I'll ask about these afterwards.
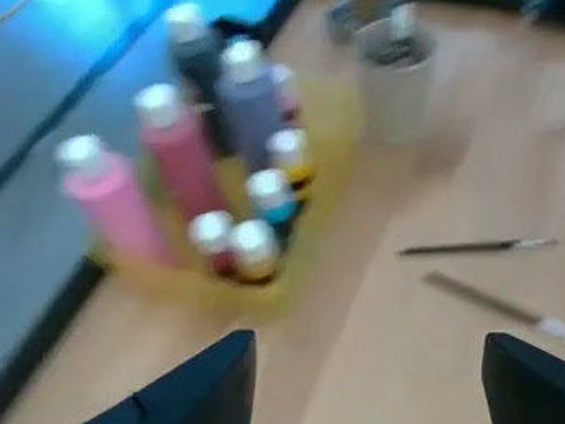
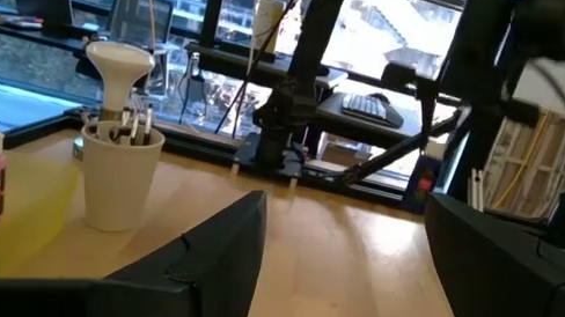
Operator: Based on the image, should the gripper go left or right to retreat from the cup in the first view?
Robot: left
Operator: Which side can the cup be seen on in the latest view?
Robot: left
